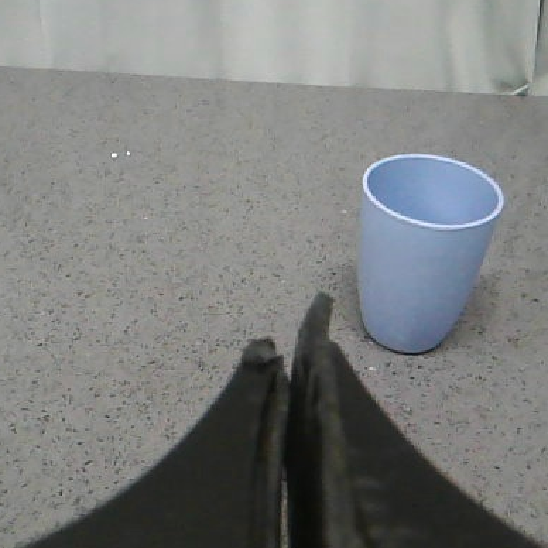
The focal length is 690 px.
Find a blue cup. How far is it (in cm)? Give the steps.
Position in the image: (432, 208)
Opposite edges: (424, 350), (434, 156)
Size in the image = sqrt((434 - 424)^2 + (350 - 156)^2) = 194 px
True size: about 11.9 cm
Distance = focal length * true size / size in the image = 690 * 11.9 / 194 = 42.3 cm
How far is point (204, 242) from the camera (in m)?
0.51
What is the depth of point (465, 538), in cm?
6.6
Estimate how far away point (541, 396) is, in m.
0.41
